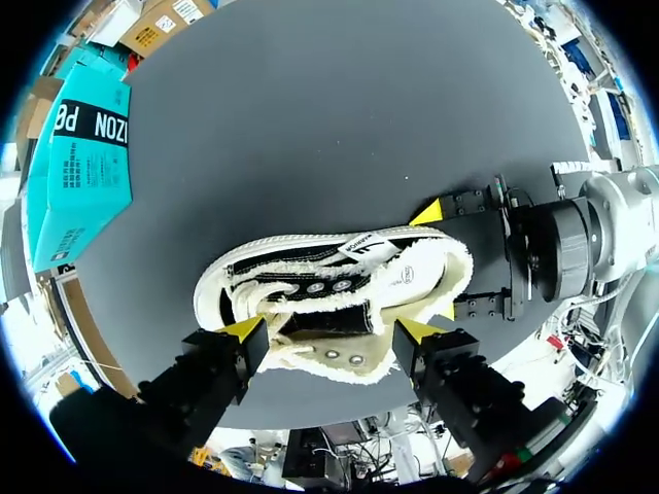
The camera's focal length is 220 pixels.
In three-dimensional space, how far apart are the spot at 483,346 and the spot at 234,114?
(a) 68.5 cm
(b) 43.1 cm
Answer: b
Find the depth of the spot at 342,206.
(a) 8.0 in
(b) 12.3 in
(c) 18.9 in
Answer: a
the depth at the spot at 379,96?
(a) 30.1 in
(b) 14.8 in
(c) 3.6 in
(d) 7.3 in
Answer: d
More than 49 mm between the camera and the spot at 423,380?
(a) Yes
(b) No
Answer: a
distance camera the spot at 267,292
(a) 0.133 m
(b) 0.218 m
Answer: a
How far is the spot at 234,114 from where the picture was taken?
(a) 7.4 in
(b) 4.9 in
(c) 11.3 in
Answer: a
